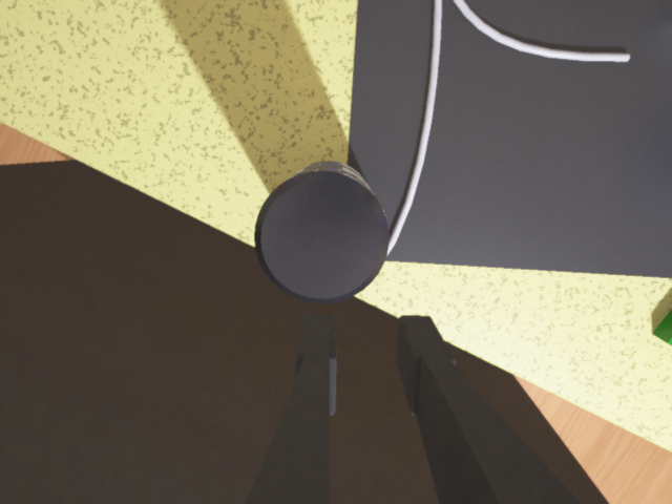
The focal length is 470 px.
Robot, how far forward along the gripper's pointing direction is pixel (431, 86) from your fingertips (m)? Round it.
About 0.23 meters, forward only.
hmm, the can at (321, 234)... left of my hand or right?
I'd say left.
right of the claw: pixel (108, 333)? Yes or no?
No.
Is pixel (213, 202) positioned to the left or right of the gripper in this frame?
Left for pixel (213, 202).
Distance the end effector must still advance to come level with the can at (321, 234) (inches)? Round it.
Something like 4 inches.
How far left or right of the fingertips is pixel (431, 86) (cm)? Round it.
Something like 6 centimeters right.
